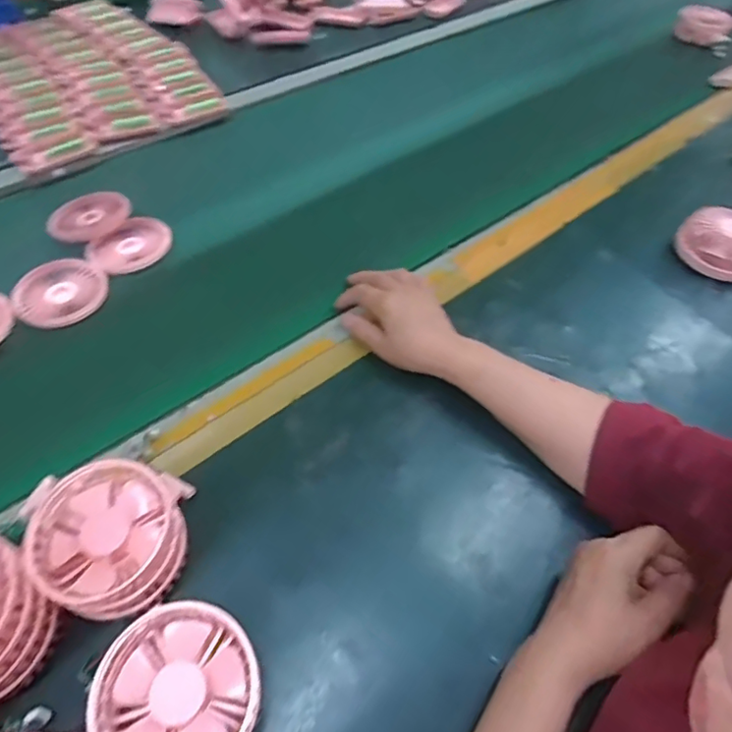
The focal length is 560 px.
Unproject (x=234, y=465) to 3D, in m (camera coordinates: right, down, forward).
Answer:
(-0.111, 0.081, 0.474)

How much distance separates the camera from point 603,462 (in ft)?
1.526

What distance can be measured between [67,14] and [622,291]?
1.028m

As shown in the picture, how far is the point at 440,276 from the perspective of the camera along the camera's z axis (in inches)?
24.17

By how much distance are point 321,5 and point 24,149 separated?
604 millimetres

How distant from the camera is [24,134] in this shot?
71.9 centimetres

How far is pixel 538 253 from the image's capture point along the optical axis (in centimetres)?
63.3

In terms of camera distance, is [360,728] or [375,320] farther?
[375,320]

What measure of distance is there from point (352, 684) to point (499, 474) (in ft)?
0.666

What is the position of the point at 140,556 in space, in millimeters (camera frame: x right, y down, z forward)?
(-151, 126, 384)

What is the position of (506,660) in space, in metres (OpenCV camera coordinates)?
(0.103, 0.214, 0.432)

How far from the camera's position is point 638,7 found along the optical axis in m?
1.085

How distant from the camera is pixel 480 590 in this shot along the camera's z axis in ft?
1.486

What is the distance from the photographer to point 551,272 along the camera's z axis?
622 mm

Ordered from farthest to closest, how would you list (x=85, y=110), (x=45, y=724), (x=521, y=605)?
(x=85, y=110) > (x=521, y=605) > (x=45, y=724)

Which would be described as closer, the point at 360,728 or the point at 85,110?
the point at 360,728

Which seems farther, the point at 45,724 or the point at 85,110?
the point at 85,110

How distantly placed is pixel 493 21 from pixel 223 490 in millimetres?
980

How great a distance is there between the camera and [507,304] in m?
0.603

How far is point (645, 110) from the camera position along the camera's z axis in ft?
2.927

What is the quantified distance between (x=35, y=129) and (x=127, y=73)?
0.181 metres

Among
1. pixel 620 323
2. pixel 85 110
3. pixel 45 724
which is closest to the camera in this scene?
pixel 45 724

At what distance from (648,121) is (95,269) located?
86.9cm
